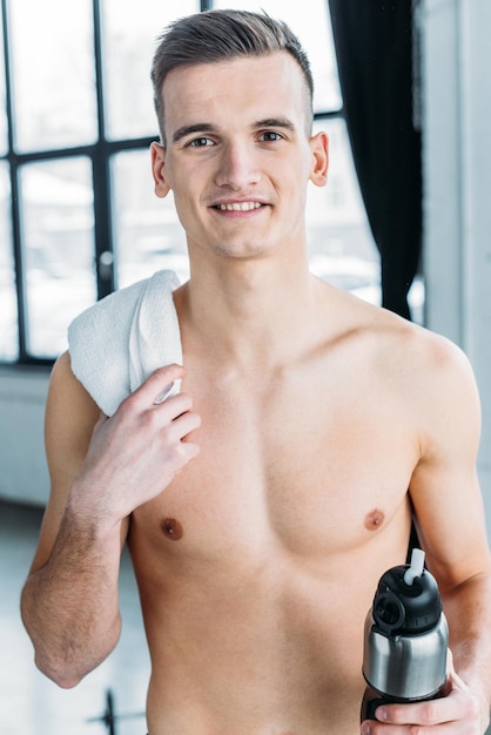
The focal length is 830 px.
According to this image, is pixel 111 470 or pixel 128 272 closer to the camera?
pixel 111 470

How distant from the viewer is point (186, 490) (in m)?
1.20

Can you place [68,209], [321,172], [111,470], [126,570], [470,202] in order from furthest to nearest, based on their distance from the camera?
[68,209] > [126,570] > [470,202] > [321,172] > [111,470]

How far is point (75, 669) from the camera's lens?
45.3 inches

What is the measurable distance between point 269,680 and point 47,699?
1.85m

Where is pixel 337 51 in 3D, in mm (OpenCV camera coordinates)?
(319, -1097, 2867)

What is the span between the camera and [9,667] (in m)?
3.00

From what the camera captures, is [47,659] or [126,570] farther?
[126,570]

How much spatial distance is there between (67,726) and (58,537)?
1.77 metres

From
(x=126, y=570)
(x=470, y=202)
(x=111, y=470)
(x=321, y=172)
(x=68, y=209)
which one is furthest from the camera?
(x=68, y=209)

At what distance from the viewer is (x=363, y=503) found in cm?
118

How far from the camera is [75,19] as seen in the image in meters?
4.44

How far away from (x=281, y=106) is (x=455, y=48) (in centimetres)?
181

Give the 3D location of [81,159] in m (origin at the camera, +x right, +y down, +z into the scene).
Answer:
(-0.89, -1.14, 4.52)

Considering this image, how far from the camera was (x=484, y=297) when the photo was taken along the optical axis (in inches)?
107

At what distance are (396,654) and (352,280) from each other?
2780mm

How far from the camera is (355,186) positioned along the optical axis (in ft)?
11.0

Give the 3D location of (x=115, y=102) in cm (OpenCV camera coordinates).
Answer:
(-68, -138, 431)

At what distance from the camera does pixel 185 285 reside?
1.30 metres

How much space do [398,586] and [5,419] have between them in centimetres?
440

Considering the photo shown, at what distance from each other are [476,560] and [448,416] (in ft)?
0.73

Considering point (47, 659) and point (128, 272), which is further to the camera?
point (128, 272)

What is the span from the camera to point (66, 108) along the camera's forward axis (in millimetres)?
4590
